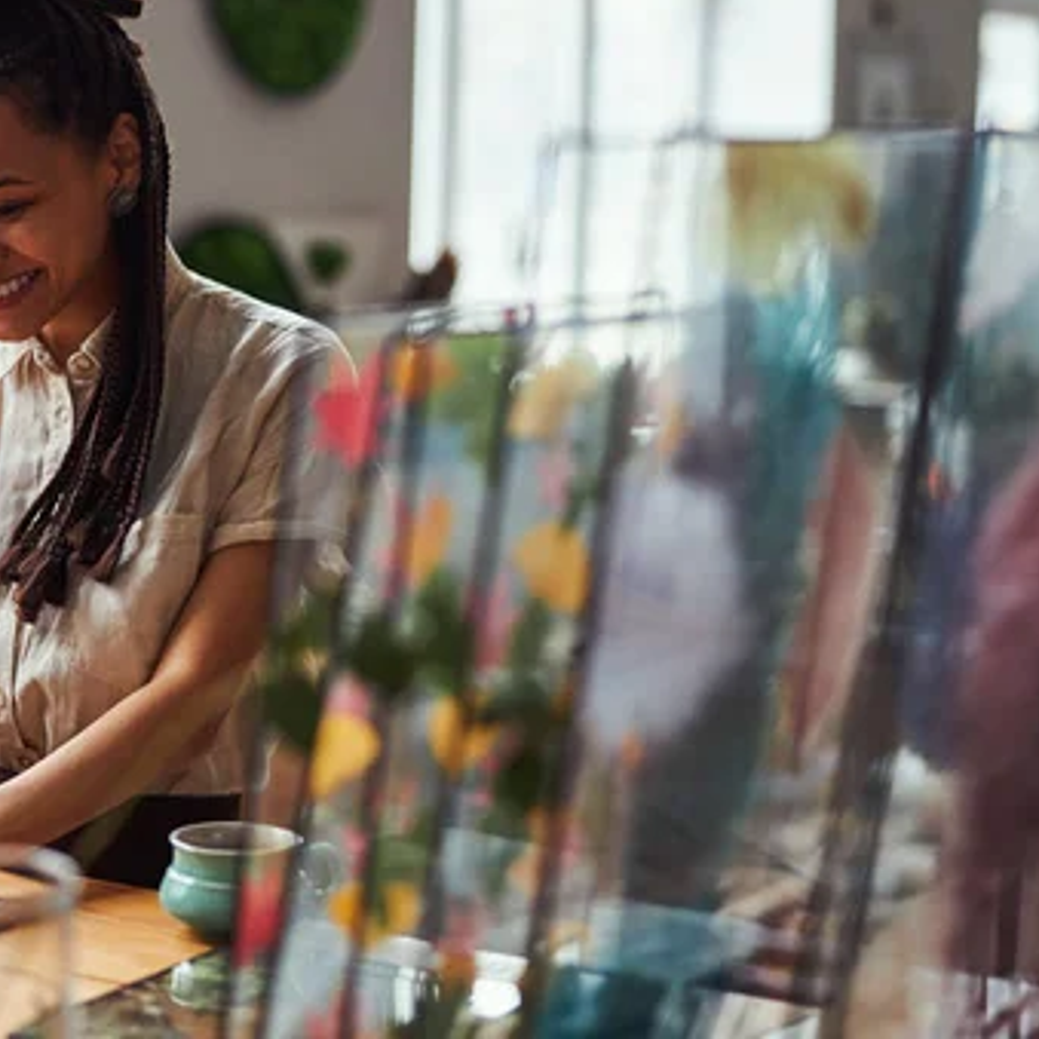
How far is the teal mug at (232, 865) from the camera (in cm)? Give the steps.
Endpoints: (169, 841), (301, 841)
True span ≈ 9.2 cm
Span in the image = 301 - 169 = 132 px
Focal length ≈ 2360 px
Distance from the camera = focal length · true span / span in the image = 2360 · 9.2 / 132 = 164.5 cm
